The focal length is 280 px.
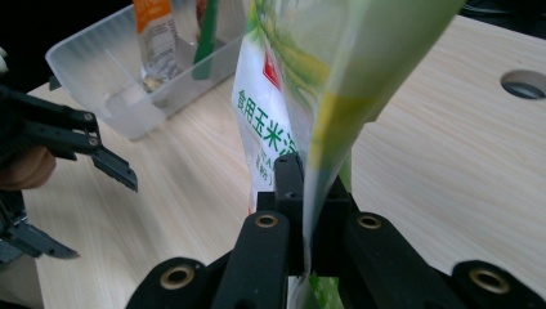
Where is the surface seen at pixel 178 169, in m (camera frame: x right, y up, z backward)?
(-0.110, -0.017, -0.326)

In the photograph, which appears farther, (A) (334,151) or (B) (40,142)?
(B) (40,142)

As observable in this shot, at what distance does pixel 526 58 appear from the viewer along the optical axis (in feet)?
1.054

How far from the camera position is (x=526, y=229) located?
0.221 m

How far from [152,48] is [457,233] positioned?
37.4 centimetres

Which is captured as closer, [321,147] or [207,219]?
[321,147]

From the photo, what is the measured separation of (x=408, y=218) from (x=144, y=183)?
0.279 metres

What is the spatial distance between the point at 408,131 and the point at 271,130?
21.8cm

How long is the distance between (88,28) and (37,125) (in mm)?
232

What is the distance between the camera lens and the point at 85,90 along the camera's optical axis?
1.266 feet

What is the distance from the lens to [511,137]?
0.269 meters

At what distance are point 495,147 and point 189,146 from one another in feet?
1.064

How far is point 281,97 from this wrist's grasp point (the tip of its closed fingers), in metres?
0.034

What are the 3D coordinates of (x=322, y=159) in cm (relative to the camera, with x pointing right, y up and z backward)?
(1.2, -0.1, -7.0)

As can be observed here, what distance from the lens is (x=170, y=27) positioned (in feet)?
1.183

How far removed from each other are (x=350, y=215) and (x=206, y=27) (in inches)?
12.81

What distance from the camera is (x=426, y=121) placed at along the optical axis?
29.8 centimetres

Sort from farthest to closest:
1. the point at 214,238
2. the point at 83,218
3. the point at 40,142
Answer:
the point at 83,218, the point at 214,238, the point at 40,142

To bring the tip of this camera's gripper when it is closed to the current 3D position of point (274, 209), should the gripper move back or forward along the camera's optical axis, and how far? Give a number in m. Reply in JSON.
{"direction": "back", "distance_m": 0.027}

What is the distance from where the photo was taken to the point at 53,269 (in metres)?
0.280

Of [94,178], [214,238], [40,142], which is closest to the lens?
[40,142]

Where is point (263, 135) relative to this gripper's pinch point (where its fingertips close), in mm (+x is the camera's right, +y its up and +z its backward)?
(-13, 16, -28)

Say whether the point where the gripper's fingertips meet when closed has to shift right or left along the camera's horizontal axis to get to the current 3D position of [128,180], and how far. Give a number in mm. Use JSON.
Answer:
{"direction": "left", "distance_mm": 123}

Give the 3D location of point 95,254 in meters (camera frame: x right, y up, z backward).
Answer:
(-0.179, -0.101, -0.281)

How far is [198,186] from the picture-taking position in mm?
306

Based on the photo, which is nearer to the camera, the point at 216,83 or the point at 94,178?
the point at 94,178

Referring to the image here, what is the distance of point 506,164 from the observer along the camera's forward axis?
0.255 metres
